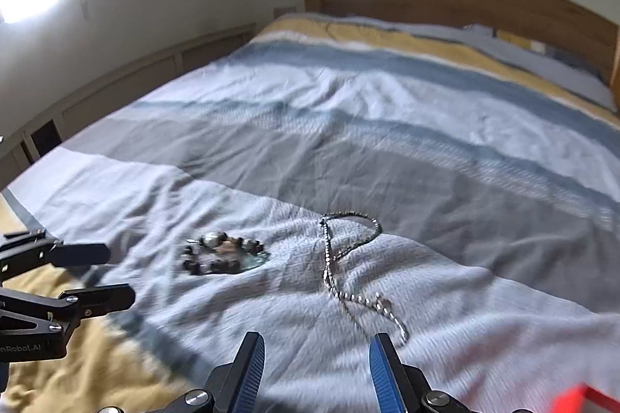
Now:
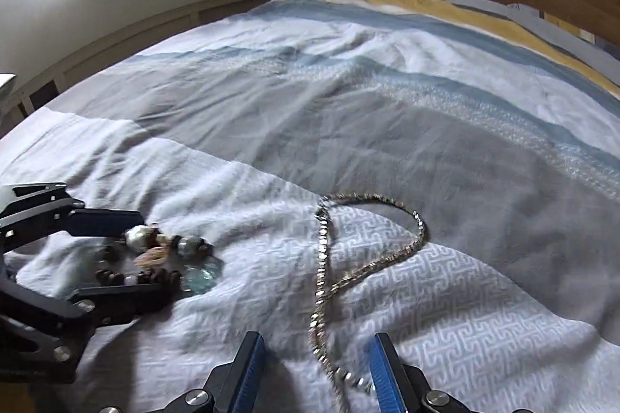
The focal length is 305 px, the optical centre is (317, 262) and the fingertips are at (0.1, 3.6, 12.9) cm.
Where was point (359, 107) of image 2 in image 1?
[338, 155]
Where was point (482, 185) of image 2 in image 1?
[415, 199]
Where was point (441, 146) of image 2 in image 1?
[390, 177]
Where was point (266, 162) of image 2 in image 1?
[286, 197]
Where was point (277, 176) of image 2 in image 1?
[294, 204]
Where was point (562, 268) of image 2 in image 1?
[467, 240]
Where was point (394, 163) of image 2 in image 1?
[360, 192]
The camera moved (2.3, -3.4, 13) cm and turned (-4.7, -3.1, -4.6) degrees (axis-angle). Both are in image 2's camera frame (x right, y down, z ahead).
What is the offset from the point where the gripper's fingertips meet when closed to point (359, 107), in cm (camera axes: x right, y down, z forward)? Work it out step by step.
Same point in image 1: (338, 155)
Lens distortion: too large to triangulate
Depth: about 23.2 cm
Right of the camera: about 3.6 cm
Down from the camera: about -13.1 cm
From the fingertips = (right, down, depth) - fingertips = (3.6, -13.1, 23.2) - (0.1, 3.6, 12.9) = (3.5, -16.7, 10.3) cm
Between the fingers? no
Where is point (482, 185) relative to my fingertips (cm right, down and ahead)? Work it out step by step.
Same point in image 1: (415, 199)
Lens distortion: too large to triangulate
Depth: about 17.2 cm
Right of the camera: about 10.7 cm
Down from the camera: about -5.0 cm
From the fingertips = (right, down, depth) - fingertips = (10.7, -5.0, 17.2) - (0.1, 3.6, 12.9) = (10.6, -8.6, 4.3) cm
Between the fingers? no
